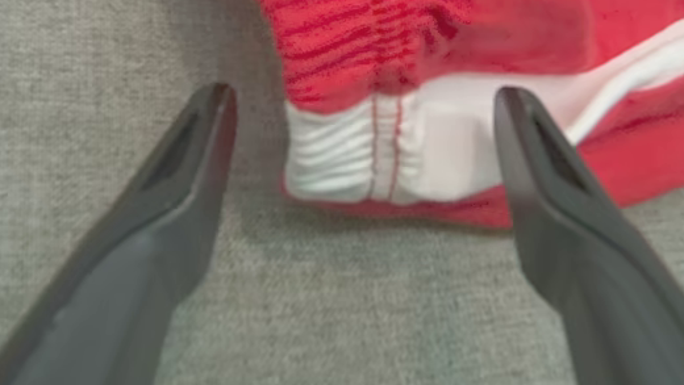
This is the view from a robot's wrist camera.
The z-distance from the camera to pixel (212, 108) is 0.096 m.
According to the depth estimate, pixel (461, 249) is 0.133 m from the camera.
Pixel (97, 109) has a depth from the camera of 0.116 m.
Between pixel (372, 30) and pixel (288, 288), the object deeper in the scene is pixel (288, 288).
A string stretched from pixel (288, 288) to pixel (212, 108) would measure 0.038 m.
